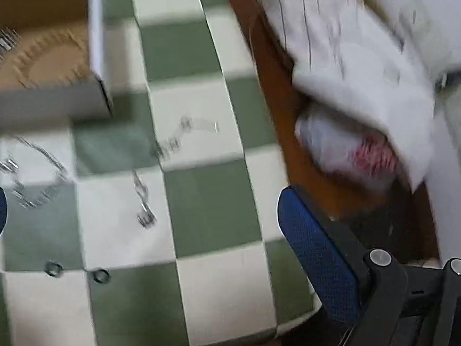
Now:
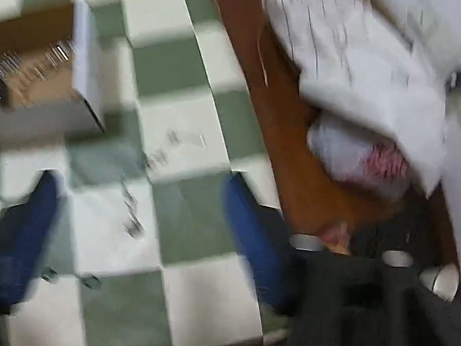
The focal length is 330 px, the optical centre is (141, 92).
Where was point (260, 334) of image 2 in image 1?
[273, 326]
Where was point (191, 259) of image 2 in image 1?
[206, 251]
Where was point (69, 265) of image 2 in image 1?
[76, 259]
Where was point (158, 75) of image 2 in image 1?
[169, 58]
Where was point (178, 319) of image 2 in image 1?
[193, 313]
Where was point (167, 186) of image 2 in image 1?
[180, 174]
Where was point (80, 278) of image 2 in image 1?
[89, 272]
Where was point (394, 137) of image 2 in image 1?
[386, 132]
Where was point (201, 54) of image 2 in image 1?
[212, 39]
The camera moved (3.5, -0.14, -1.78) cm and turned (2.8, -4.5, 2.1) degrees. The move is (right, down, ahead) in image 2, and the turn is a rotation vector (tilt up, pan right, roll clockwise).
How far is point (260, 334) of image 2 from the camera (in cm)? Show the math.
In image 1: (273, 326)
Lens distortion: too large to triangulate
Depth ≈ 20.8 cm
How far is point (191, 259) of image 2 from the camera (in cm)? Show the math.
In image 1: (206, 251)
Lens distortion: too large to triangulate
Depth ≈ 25.2 cm
